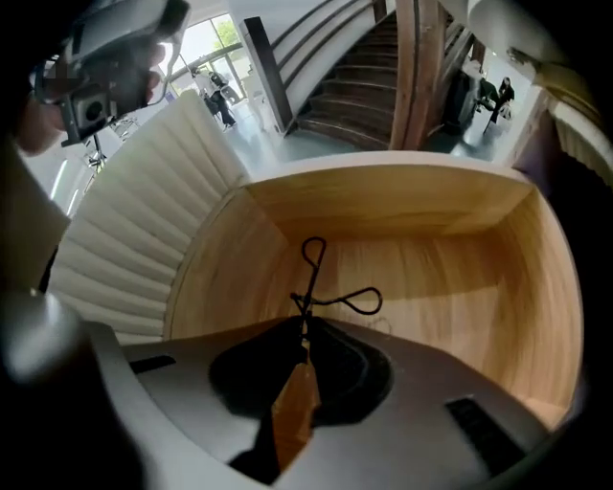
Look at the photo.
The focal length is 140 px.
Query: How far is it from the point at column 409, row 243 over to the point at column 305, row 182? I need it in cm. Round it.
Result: 13 centimeters
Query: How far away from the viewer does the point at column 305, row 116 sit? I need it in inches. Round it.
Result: 46 inches
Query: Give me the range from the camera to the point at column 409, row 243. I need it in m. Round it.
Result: 0.14 meters
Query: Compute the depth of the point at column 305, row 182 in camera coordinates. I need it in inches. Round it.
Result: 4 inches
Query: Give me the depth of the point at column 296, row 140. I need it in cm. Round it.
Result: 124 centimeters
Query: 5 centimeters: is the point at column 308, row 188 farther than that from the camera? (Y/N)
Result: Y
